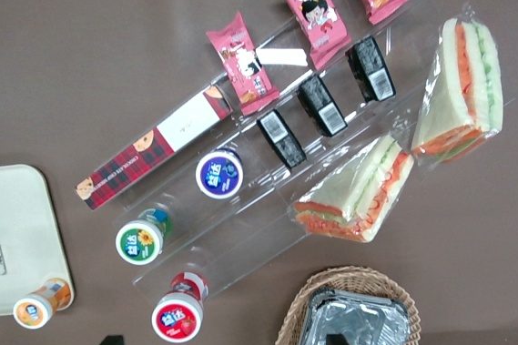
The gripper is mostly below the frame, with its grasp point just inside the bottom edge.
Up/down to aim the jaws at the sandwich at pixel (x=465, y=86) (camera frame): Up
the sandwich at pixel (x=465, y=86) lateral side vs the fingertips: Right
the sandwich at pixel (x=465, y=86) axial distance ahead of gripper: 7.9 inches
